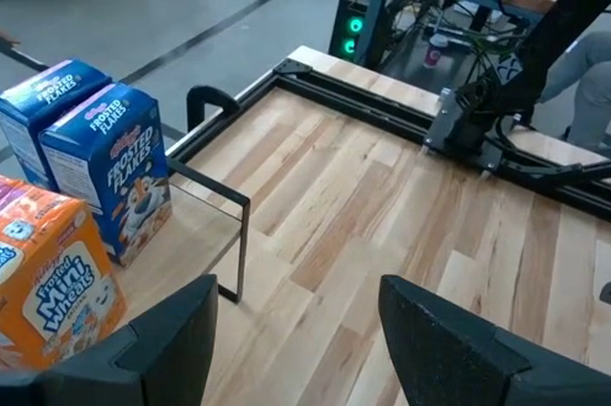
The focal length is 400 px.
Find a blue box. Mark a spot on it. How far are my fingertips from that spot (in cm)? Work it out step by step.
Where the fingertips would meet: at (304, 294), depth ≈ 11.0 cm
Blue box: at (36, 102), depth ≈ 26.2 cm
Ahead = object depth − fingertip depth = 26.2 − 11.0 = 15.2 cm
Right of the fingertips ≈ -16.3 cm
Down from the fingertips ≈ -10.0 cm
Straight-line distance = √(ahead² + right² + down²) = √(15.2² + (-16.3)² + (-10.0)²) = 24.4 cm
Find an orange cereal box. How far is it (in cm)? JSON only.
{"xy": [20, 278], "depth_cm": 18.9}
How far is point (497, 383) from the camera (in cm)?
6.0
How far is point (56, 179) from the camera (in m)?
0.272
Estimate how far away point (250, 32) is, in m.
2.831
